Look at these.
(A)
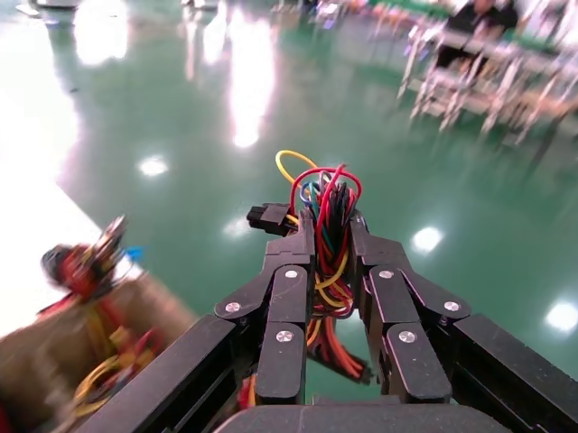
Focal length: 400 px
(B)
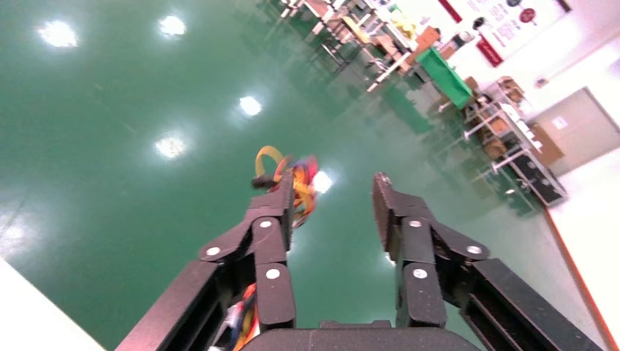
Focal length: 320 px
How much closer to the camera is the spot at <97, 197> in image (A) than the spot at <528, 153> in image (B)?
2.2 meters
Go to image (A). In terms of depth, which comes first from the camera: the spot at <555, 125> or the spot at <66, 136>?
The spot at <66, 136>
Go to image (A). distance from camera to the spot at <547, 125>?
Roughly 3.4 meters
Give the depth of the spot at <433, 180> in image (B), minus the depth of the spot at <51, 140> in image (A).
0.7 meters
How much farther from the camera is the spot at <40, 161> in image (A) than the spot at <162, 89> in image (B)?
0.6 meters
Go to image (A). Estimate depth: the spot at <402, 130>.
Roughly 3.0 meters
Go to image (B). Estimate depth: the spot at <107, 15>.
Roughly 1.6 meters
